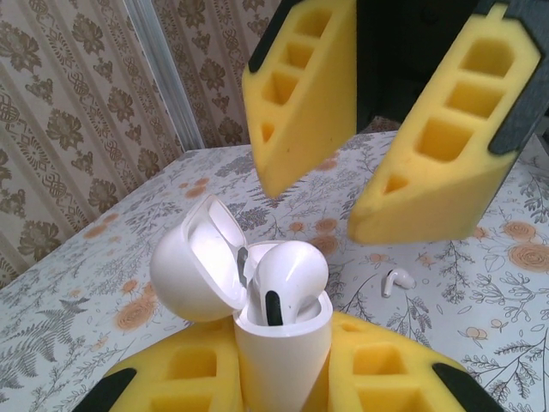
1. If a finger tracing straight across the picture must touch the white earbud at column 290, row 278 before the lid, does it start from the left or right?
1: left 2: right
2
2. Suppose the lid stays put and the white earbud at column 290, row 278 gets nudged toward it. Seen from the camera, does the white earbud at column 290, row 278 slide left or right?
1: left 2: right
1
